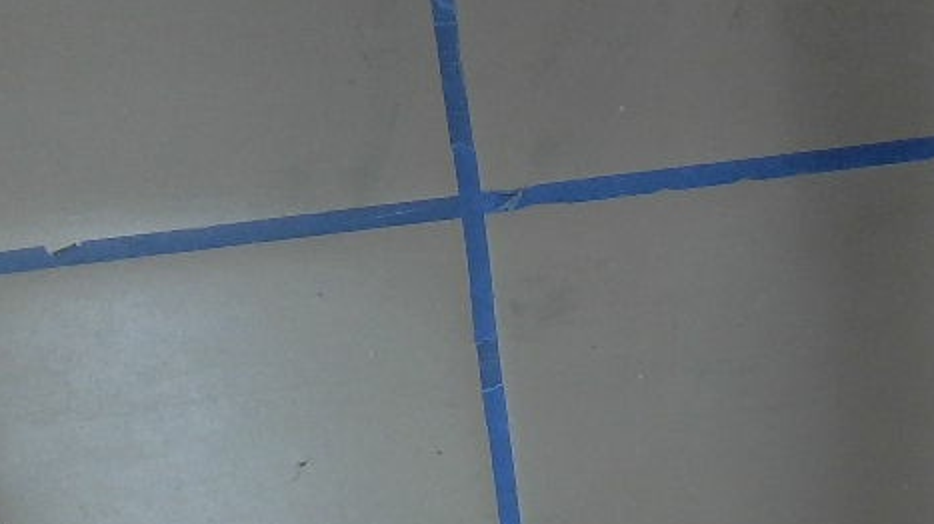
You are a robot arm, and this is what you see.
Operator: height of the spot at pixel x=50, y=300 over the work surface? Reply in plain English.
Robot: Measured up from the work surface, the spot at pixel x=50, y=300 is at 0.0 cm.
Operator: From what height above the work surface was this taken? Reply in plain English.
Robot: The lens's height over the work surface is 42.4 cm.
